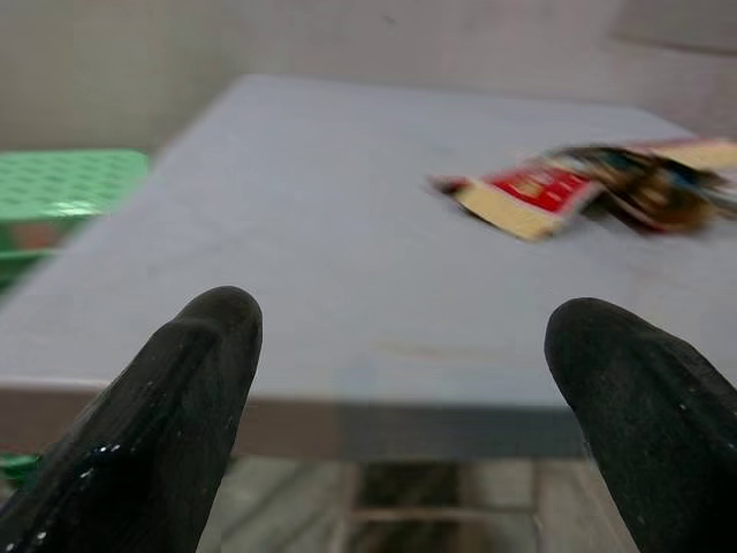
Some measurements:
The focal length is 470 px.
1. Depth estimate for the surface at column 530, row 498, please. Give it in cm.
96.7 cm
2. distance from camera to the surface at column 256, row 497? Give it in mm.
904 mm
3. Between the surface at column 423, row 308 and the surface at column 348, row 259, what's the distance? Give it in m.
0.066 m
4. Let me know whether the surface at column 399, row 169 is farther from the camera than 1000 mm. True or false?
false
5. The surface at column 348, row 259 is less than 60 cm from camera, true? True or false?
true
